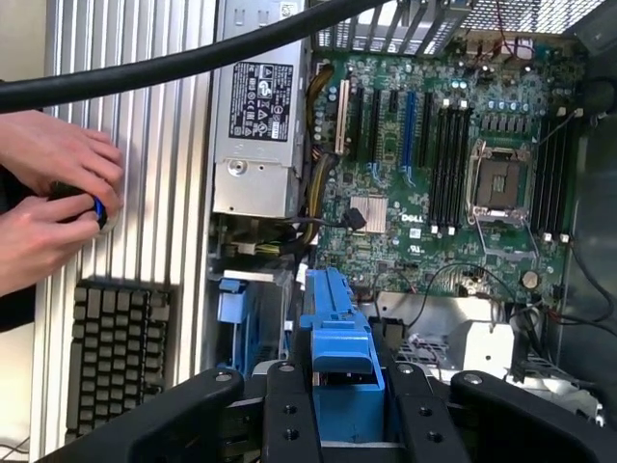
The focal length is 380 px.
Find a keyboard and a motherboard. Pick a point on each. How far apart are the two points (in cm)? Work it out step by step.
Keyboard: pixel (117, 373), depth ≈ 48.2 cm
Motherboard: pixel (455, 145), depth ≈ 45.8 cm
Gap in the image plane ≈ 51.1 cm
Depth gap = 48.2 - 45.8 = 2.4 cm
Total distance = √(gap in the image plane² + depth gap²) = √(51.1² + 2.4²) = 51.2 cm
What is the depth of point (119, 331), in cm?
47.6
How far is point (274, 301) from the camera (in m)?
0.473
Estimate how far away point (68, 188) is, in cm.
45.5
